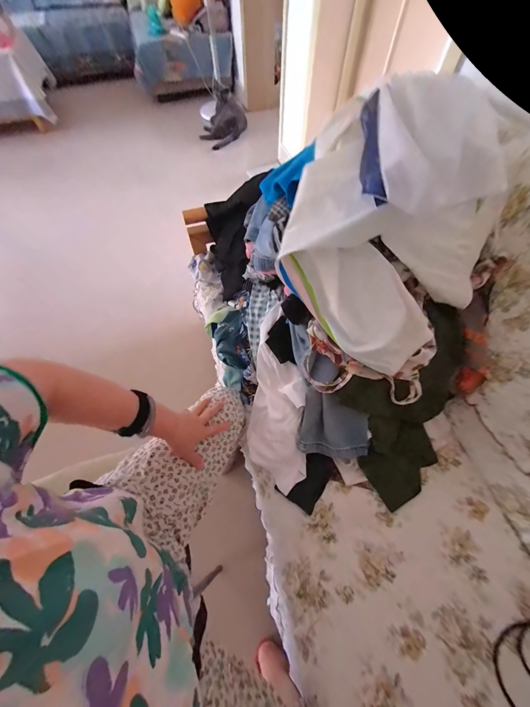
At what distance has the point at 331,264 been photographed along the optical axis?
0.47 meters

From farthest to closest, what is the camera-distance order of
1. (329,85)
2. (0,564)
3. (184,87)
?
(184,87) → (329,85) → (0,564)

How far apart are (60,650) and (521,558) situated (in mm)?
817

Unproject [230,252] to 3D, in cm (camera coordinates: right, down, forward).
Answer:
(-10.7, -31.4, 82.8)

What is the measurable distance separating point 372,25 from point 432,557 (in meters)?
2.01

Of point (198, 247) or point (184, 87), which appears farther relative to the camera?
point (184, 87)

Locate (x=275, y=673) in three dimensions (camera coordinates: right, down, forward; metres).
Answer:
(0.027, 0.845, 0.702)

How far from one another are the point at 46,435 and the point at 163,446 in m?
0.28

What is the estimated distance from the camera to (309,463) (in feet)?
2.03

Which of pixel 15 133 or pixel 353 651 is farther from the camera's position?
pixel 15 133

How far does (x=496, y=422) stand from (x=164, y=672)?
2.276ft

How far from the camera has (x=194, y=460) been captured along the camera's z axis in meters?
0.54

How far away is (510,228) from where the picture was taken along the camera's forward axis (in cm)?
51.0

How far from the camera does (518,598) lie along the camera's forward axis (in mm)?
539

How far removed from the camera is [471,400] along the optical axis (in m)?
0.60

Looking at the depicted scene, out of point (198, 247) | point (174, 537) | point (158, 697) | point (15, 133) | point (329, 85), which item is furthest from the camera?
point (15, 133)

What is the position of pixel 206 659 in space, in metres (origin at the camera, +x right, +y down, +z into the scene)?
(-0.098, 0.512, 0.446)

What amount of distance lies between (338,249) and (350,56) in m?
1.52

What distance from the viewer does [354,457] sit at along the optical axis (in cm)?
61.0

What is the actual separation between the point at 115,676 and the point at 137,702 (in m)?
0.04

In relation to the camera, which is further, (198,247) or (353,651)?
(198,247)

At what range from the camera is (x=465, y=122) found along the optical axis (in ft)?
1.22

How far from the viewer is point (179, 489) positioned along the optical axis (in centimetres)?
50.7
